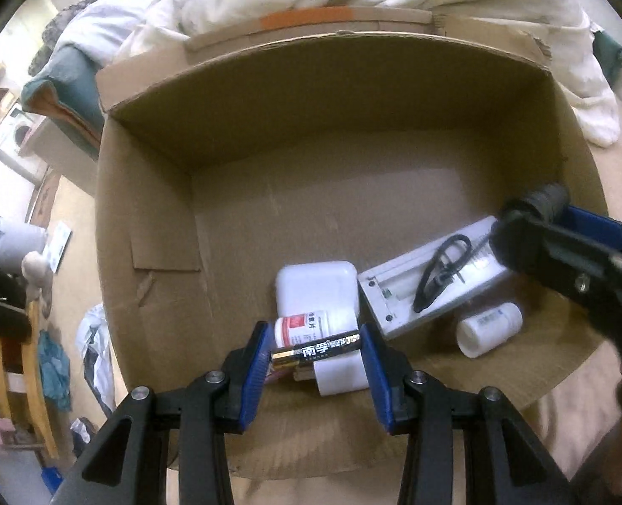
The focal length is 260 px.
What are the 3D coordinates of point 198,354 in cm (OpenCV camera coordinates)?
(-7.5, 6.7, 15.1)

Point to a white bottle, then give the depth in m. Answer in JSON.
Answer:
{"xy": [489, 329], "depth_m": 0.131}

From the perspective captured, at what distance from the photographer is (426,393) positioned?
64mm

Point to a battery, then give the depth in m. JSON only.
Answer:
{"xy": [315, 348], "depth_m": 0.121}

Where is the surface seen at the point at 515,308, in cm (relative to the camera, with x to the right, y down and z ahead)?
(14.2, 3.8, 13.7)

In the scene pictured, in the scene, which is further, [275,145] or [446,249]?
[275,145]

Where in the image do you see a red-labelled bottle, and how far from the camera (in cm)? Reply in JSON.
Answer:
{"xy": [302, 327], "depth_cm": 14.1}

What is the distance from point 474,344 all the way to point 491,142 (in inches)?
7.05

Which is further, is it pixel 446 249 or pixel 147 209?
pixel 446 249

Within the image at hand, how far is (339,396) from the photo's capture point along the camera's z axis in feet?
0.47

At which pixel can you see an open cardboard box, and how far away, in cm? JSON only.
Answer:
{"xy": [159, 234], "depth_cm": 13.6}

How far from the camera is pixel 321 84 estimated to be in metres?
0.12

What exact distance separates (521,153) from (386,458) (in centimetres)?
23.3

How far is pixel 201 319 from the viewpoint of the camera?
168 millimetres

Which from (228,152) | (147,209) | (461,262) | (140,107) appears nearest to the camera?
(140,107)

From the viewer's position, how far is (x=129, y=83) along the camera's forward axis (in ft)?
0.65

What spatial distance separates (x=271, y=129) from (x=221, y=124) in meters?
0.04

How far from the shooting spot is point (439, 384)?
0.07 m

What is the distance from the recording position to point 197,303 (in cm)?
16.9

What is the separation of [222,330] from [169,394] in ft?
0.37

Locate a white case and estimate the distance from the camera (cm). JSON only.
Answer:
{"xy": [315, 283], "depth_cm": 16.3}

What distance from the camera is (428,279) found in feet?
0.50
